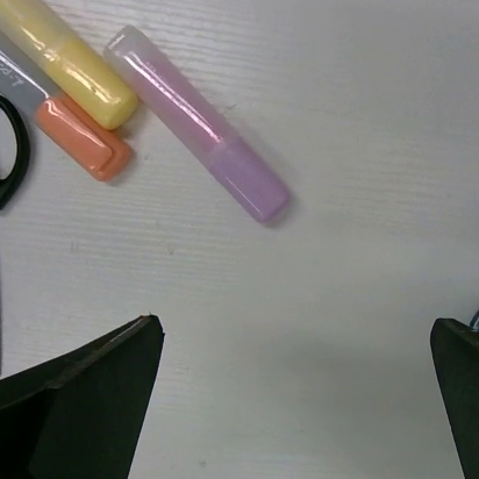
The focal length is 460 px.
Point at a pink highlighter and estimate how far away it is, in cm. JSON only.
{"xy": [143, 66], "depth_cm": 22.4}
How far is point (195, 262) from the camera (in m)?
0.254
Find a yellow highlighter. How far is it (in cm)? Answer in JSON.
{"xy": [14, 8], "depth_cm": 21.6}
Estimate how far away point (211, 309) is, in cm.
25.9
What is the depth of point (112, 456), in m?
0.112
